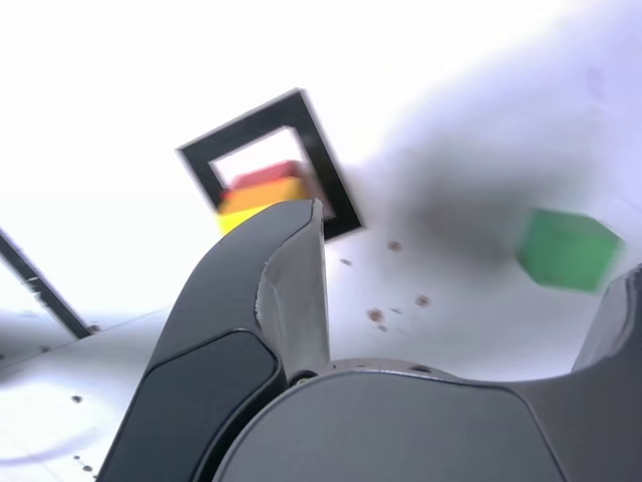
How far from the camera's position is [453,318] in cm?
31.7

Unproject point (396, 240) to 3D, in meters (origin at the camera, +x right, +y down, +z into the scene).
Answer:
(0.058, -0.001, 0.290)

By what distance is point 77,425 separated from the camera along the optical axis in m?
0.42

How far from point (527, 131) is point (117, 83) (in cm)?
26.6

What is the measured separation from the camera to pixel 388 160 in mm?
263

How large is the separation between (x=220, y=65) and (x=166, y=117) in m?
0.05

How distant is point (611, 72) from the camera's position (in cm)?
22.9

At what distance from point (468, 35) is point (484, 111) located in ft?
0.15

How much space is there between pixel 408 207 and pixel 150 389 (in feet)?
0.77

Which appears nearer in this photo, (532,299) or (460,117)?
(460,117)

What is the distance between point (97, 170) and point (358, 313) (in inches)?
8.91

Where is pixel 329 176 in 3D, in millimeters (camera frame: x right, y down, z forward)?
(8, -45, 271)

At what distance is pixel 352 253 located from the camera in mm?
297

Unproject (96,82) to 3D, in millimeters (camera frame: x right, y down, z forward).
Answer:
(-145, -104, 254)

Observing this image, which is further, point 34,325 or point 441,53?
point 34,325

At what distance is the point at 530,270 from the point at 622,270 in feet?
0.26

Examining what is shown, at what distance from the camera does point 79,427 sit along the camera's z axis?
0.42 m

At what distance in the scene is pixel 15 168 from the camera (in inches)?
11.26

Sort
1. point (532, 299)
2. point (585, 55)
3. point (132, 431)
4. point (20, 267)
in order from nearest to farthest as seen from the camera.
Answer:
point (132, 431) < point (585, 55) < point (532, 299) < point (20, 267)

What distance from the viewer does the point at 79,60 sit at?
0.816 ft

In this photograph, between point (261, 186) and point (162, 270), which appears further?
point (162, 270)

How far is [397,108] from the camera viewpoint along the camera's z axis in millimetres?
248

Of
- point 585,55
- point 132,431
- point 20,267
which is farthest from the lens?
point 20,267
